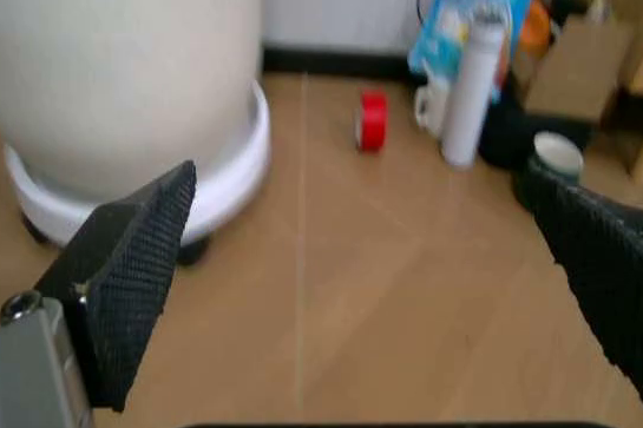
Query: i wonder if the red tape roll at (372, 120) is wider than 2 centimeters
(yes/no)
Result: yes
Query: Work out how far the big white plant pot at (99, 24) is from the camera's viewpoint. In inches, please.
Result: 14.8 inches
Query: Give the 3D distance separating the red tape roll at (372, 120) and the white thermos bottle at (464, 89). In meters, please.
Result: 0.176 meters
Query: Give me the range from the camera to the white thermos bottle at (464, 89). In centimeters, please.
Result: 71.6 centimeters
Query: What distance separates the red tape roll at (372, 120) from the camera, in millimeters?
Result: 738 millimeters
